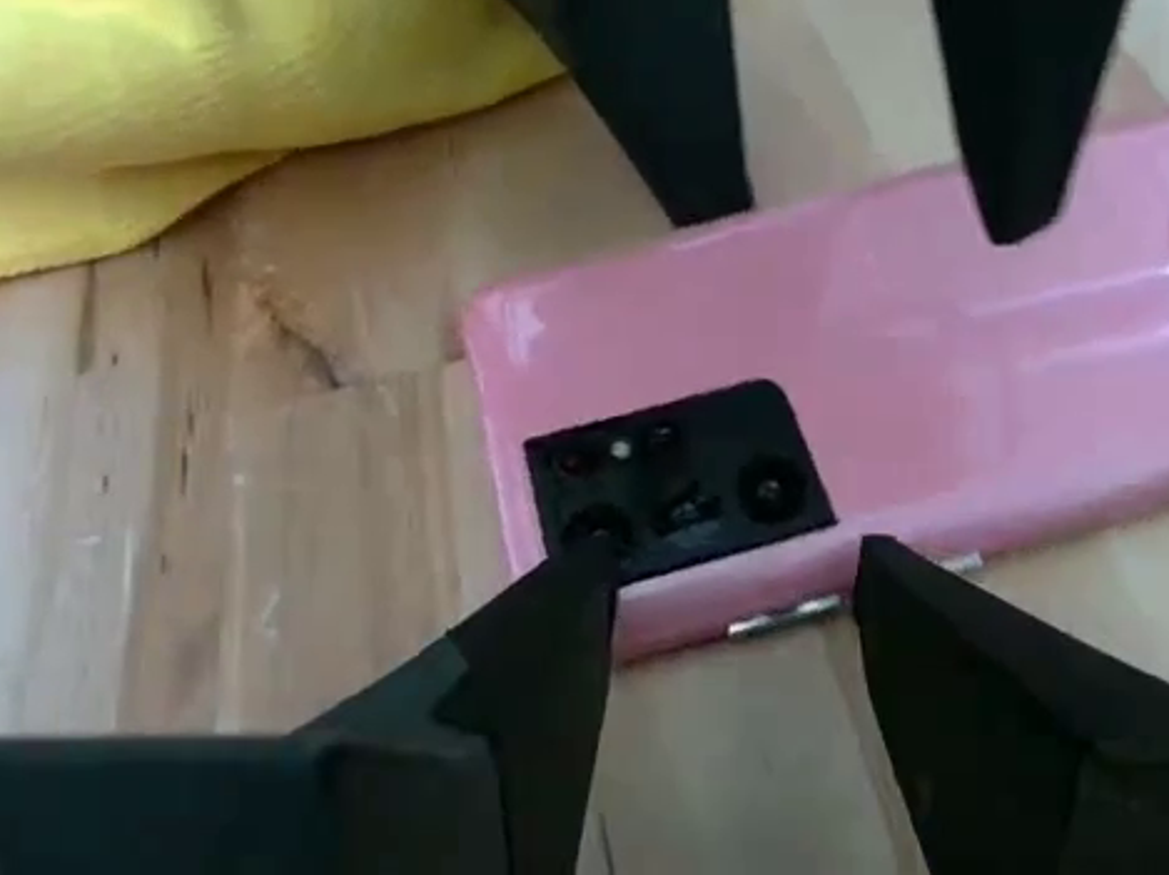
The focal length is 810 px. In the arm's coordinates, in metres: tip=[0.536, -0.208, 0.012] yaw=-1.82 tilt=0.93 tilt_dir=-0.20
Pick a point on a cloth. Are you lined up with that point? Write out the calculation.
Cloth: at (78, 100)
Going straight down, the gripper lands at: (739, 574)
Offset right in the image ≈ -0.113 m
Offset up in the image ≈ 0.082 m
Image right, in the arm's axes = (cos(yaw), sin(yaw)) = (cos(-1.82), sin(-1.82)) = (-0.247, -0.969)
Image up, in the arm's axes = (-sin(yaw), cos(yaw)) = (0.969, -0.247)
Move = offset right * image right + offset up * image up = -0.113 * (-0.247, -0.969) + 0.082 * (0.969, -0.247) = (0.107, 0.089) m
Goal = tip + move = (0.536, -0.208) + (0.107, 0.089) = (0.643, -0.119) m
Length of the move = sqrt(0.107^2 + 0.089^2) = 0.139 m
Lined up (within 0.02 m)? 0.139 >= 0.02, so no
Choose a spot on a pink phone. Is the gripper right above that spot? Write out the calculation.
Pink phone: at (1060, 380)
Going straight down, the gripper lands at: (739, 574)
Offset right in the image ≈ 0.046 m
Offset up in the image ≈ 0.025 m
Image right, in the arm's axes = (cos(yaw), sin(yaw)) = (cos(-1.82), sin(-1.82)) = (-0.247, -0.969)
Image up, in the arm's axes = (-sin(yaw), cos(yaw)) = (0.969, -0.247)
Move = offset right * image right + offset up * image up = 0.046 * (-0.247, -0.969) + 0.025 * (0.969, -0.247) = (0.013, -0.051) m
Goal = tip + move = (0.536, -0.208) + (0.013, -0.051) = (0.549, -0.259) m
Length of the move = sqrt(0.013^2 + (-0.051)^2) = 0.053 m
Lined up (within 0.02 m)? 0.053 >= 0.02, so no
